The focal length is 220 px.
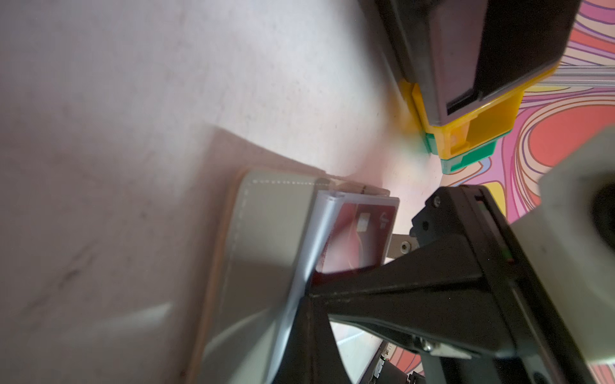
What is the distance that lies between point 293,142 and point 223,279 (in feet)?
0.155

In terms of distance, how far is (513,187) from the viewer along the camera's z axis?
2.029 ft

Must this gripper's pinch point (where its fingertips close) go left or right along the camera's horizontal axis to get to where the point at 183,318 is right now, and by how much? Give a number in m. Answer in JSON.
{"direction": "left", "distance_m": 0.036}

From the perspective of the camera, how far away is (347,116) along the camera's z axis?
0.101 meters

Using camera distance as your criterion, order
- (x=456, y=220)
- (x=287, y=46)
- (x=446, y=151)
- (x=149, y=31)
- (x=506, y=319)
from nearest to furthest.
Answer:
(x=149, y=31), (x=287, y=46), (x=506, y=319), (x=456, y=220), (x=446, y=151)

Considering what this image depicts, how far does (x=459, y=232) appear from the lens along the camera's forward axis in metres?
0.108

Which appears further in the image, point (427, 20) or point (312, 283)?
point (312, 283)

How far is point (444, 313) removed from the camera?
0.285 ft

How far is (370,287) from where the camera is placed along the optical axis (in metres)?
0.097

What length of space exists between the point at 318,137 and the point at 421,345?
115mm

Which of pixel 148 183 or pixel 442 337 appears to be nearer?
pixel 148 183

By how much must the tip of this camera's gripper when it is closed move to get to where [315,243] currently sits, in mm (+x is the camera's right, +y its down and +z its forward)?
(4, -27, 5)

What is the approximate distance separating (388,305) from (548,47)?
15.7cm

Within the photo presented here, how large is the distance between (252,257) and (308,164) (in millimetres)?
39

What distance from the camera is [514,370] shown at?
3.67 inches

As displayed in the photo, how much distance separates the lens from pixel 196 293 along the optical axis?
2.48 inches

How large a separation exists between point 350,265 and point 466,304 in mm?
55

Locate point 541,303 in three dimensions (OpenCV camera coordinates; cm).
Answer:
(9.6, 4.4, 8.9)

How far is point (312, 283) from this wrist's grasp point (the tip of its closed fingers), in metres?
0.013

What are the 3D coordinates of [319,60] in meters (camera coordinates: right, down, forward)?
(0.004, -0.041, 0.074)

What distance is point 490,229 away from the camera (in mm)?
104

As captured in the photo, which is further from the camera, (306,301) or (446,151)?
(446,151)

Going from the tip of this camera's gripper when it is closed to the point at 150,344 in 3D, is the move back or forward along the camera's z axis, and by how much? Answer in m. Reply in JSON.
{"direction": "back", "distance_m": 0.038}

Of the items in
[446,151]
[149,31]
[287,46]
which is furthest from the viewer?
[446,151]

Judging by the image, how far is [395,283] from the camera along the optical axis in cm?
9.6

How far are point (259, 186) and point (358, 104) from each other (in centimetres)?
6.9

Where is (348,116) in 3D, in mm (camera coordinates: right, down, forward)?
(19, -32, 102)
